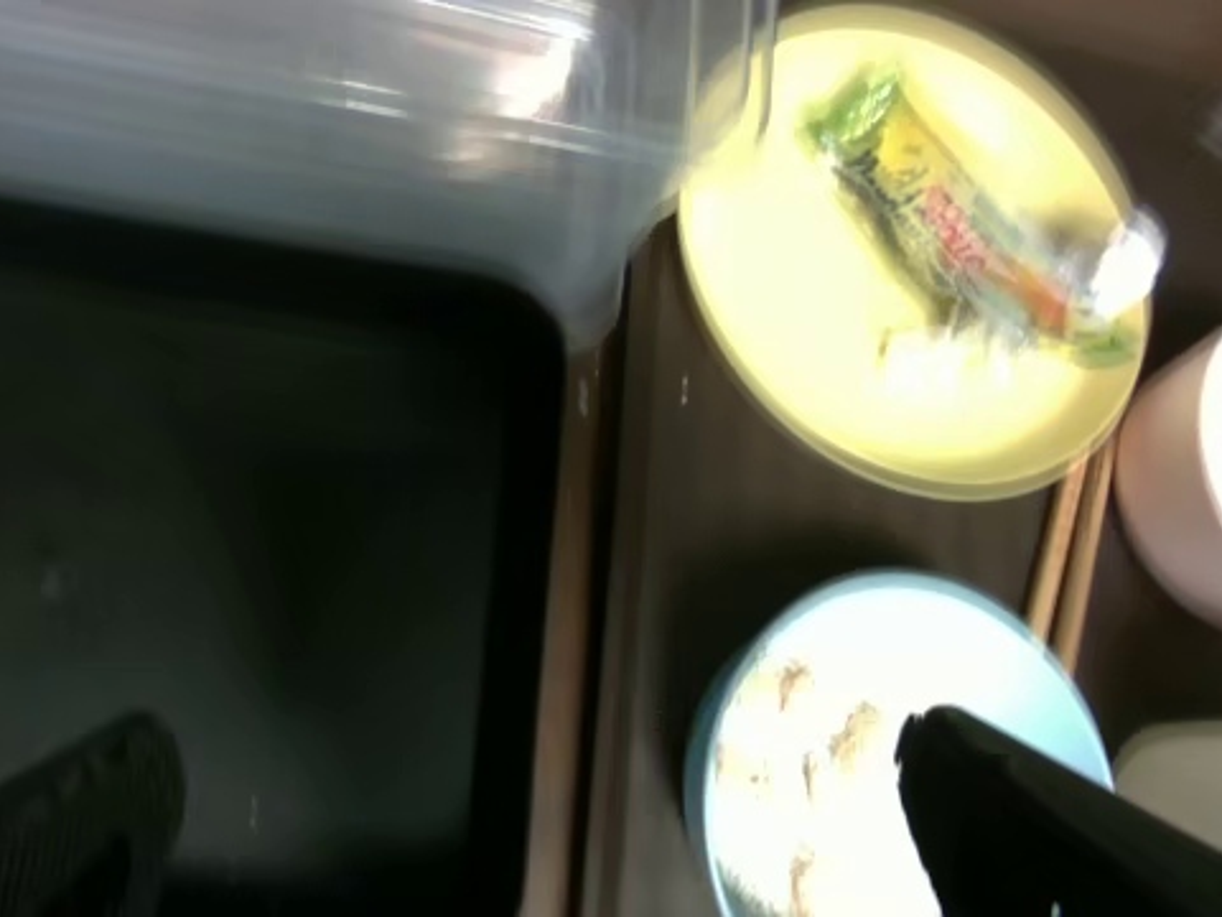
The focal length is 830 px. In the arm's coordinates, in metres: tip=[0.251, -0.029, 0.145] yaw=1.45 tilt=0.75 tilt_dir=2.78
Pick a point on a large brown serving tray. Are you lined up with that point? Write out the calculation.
Large brown serving tray: pixel (747, 520)
Where the gripper would land if lowered vertically: (416, 711)
Gap right in the picture ≈ 0.107 m
Gap up in the picture ≈ 0.060 m
Picture right, in the arm's axes = (cos(yaw), sin(yaw)) = (cos(1.45), sin(1.45)) = (0.121, 0.993)
Picture up, in the arm's axes = (-sin(yaw), cos(yaw)) = (-0.993, 0.121)
Move = gap right · picture right + gap up · picture up = 0.107 · (0.121, 0.993) + 0.060 · (-0.993, 0.121) = (-0.047, 0.114) m
Target = tip + move = (0.251, -0.029) + (-0.047, 0.114) = (0.204, 0.085) m
Length of the move = √((-0.047)² + 0.114²) = 0.123 m
Lined up (within 0.02 m)? 0.123 ≥ 0.02, so no
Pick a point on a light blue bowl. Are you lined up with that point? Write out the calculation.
Light blue bowl: pixel (922, 632)
Where the gripper would land if lowered vertically: (416, 711)
Gap right in the picture ≈ 0.160 m
Gap up in the picture ≈ 0.024 m
Picture right, in the arm's axes = (cos(yaw), sin(yaw)) = (cos(1.45), sin(1.45)) = (0.121, 0.993)
Picture up, in the arm's axes = (-sin(yaw), cos(yaw)) = (-0.993, 0.121)
Move = gap right · picture right + gap up · picture up = 0.160 · (0.121, 0.993) + 0.024 · (-0.993, 0.121) = (-0.004, 0.162) m
Target = tip + move = (0.251, -0.029) + (-0.004, 0.162) = (0.247, 0.133) m
Length of the move = √((-0.004)² + 0.162²) = 0.162 m
Lined up (within 0.02 m)? 0.162 ≥ 0.02, so no
